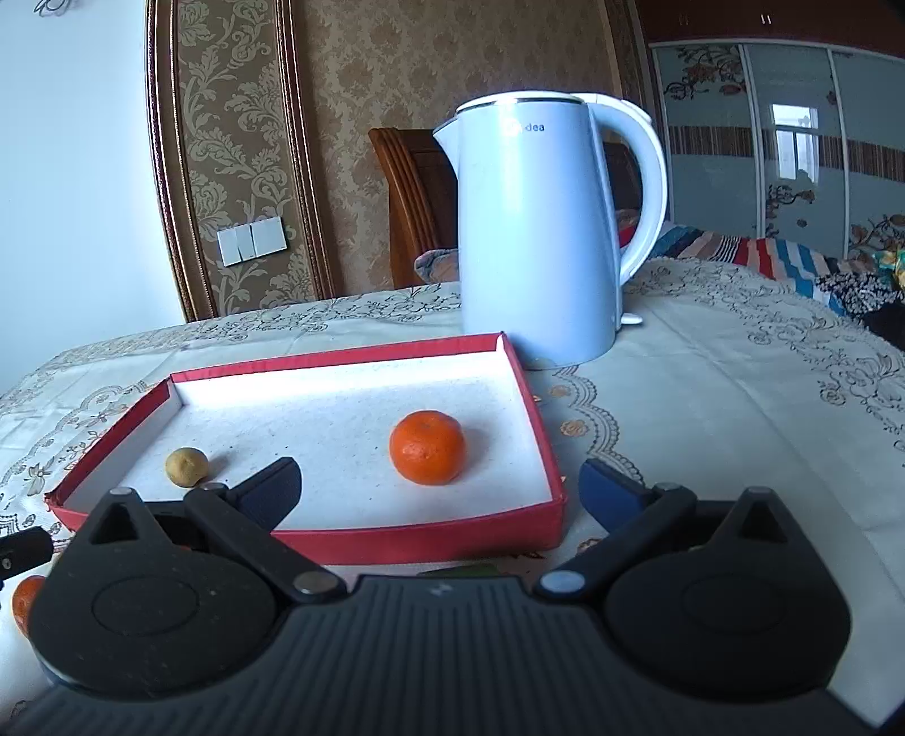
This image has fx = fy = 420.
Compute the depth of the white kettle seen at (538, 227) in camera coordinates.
31.8 centimeters.
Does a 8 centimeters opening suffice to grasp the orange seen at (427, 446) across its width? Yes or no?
Yes.
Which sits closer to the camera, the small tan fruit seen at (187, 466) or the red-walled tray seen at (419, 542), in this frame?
The red-walled tray.
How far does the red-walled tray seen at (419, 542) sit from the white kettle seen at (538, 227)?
25.2 centimeters.
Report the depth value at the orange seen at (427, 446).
21.4 centimeters.
